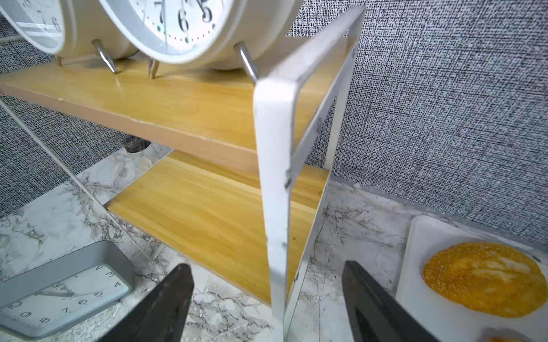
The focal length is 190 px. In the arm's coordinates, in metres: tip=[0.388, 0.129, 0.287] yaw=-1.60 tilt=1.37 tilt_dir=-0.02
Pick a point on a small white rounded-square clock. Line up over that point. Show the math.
Small white rounded-square clock: at (54, 296)
Going straight down, the gripper lands: below the image
Gap right in the image ≈ -0.331 m
Gap up in the image ≈ 0.066 m
Image right, in the arm's axes = (cos(yaw), sin(yaw)) = (cos(-1.60), sin(-1.60)) = (-0.029, -1.000)
Image up, in the arm's axes = (-sin(yaw), cos(yaw)) = (1.000, -0.029)
Move = gap right × image right + gap up × image up = -0.331 × (-0.029, -1.000) + 0.066 × (1.000, -0.029) = (0.076, 0.329) m
Goal = tip + move = (0.388, 0.129) + (0.076, 0.329) = (0.464, 0.458) m
Distance to move = √(0.076² + 0.329²) = 0.338 m
Lined up before moving (within 0.02 m)? 0.338 ≥ 0.02, so no
